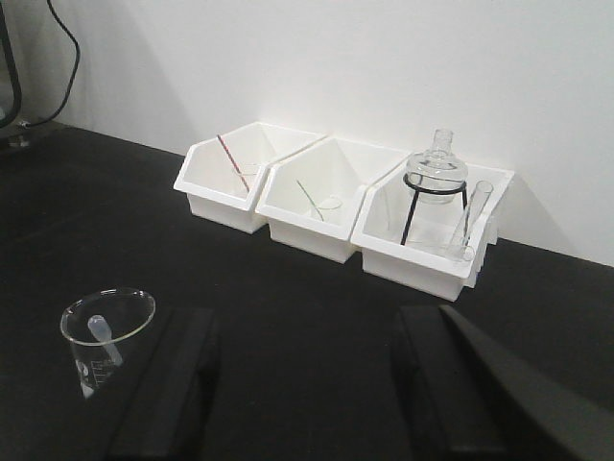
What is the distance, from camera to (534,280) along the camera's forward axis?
65.7cm

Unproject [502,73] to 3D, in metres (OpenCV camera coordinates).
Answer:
(0.273, -0.201, 0.667)

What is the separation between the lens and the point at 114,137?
1141 millimetres

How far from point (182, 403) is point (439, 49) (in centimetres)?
70.8

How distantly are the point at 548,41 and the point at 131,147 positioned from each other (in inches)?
33.54

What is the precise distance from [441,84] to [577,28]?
0.183 meters

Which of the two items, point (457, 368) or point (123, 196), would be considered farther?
point (123, 196)

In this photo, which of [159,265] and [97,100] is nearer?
[159,265]

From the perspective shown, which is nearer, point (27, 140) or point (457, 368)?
point (457, 368)

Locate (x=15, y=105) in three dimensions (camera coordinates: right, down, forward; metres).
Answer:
(-0.629, -0.241, 1.027)

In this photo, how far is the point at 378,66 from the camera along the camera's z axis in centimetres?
75.1

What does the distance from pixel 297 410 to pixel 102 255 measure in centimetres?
38.6

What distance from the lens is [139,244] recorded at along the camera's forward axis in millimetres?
713

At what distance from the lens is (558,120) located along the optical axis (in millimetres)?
653

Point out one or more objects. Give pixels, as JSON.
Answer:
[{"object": "transparent chemical", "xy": [103, 336]}]

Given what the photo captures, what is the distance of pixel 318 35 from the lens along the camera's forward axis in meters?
0.782

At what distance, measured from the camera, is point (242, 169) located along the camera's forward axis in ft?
2.810

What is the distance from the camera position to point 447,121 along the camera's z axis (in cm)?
73.1
